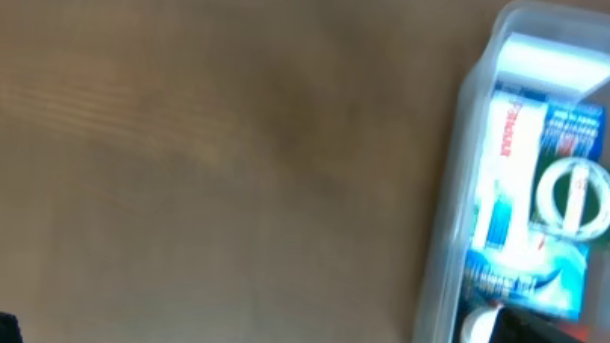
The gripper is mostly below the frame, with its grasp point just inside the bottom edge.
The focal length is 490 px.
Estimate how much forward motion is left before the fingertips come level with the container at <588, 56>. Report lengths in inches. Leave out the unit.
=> 12.3
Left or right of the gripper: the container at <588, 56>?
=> right
